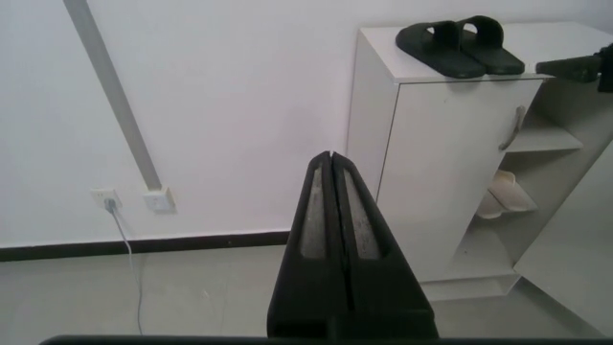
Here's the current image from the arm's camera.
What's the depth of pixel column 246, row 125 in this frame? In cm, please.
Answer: 87.4
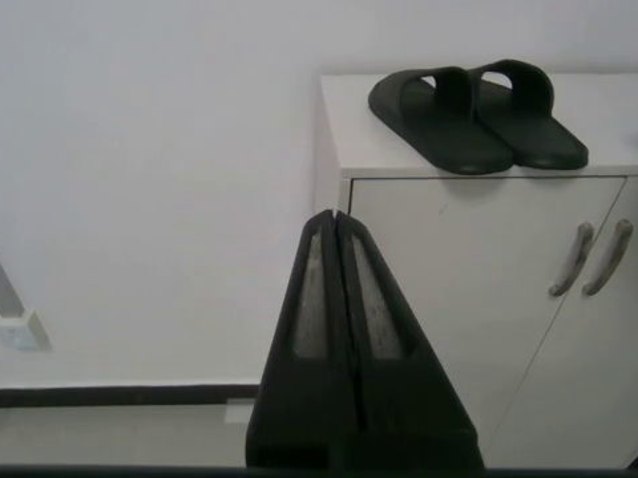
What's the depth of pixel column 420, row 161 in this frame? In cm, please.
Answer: 39.2
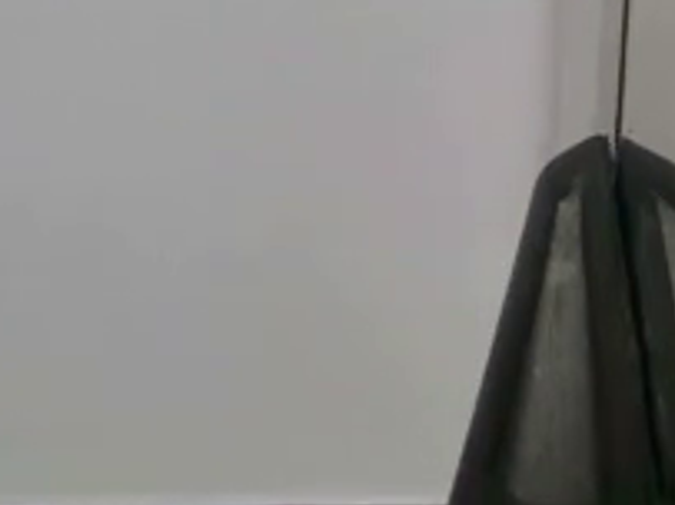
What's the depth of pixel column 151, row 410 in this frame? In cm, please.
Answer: 107.4
